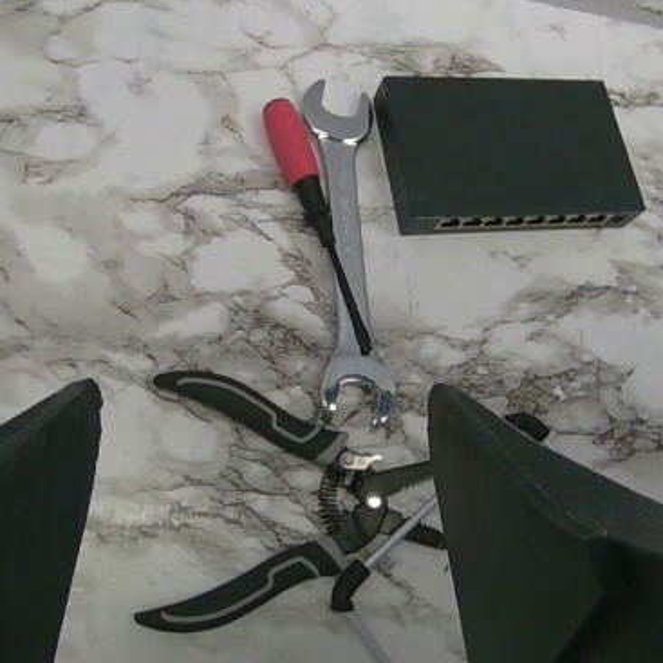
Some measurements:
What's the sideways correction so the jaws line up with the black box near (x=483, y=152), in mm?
124 mm right or so.
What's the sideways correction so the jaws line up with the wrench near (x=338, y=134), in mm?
34 mm right or so.
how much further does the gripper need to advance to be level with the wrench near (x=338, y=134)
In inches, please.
11.3 in along the approach axis.
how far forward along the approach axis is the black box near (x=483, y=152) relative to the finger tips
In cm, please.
Around 27.5 cm to go.
